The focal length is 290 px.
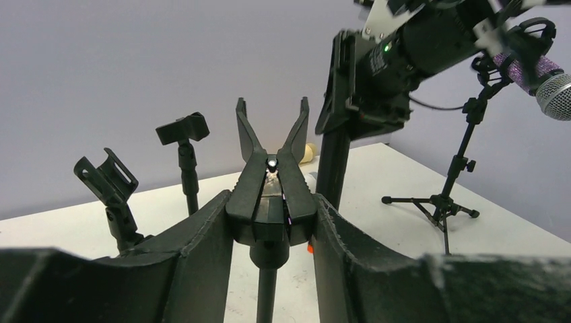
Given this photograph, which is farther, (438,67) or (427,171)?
(427,171)

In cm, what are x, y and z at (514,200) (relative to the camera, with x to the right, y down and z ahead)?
(54.2, 8.4, 67.8)

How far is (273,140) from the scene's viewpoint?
758 mm

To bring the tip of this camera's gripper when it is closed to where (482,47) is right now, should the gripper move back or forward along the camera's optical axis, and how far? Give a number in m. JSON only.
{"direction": "forward", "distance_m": 0.071}

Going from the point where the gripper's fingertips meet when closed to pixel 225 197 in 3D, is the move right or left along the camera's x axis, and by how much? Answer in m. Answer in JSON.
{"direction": "left", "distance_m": 0.021}

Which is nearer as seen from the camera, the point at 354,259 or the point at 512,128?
the point at 354,259

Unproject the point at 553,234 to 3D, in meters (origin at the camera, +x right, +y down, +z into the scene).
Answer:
(0.580, 0.149, 0.620)

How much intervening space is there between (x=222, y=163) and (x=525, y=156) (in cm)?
69.3

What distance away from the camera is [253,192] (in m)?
0.135

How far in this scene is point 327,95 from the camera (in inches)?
13.94

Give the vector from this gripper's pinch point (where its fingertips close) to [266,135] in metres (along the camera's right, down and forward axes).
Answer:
(-0.039, -0.092, 0.591)

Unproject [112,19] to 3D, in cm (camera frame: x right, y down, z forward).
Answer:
(-29.2, -24.8, 49.0)

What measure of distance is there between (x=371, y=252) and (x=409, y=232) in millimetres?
552

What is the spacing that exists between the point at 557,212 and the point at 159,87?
86.5 centimetres

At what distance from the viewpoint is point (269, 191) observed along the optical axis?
0.140m

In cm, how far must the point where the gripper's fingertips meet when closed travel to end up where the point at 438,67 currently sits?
19.6

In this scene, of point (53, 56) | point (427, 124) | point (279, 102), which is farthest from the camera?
point (427, 124)

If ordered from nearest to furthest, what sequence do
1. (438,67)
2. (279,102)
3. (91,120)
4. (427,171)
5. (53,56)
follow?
(438,67) → (53,56) → (91,120) → (279,102) → (427,171)

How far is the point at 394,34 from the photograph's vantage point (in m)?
0.264

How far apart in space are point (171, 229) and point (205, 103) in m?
0.574

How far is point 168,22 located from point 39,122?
288 mm

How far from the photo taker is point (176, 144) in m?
0.641

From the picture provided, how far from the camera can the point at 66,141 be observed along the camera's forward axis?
53.8 cm

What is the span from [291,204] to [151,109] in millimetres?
548

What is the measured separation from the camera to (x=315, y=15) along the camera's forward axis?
65.8 centimetres

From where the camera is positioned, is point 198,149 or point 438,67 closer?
point 438,67

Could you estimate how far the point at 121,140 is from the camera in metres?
0.584
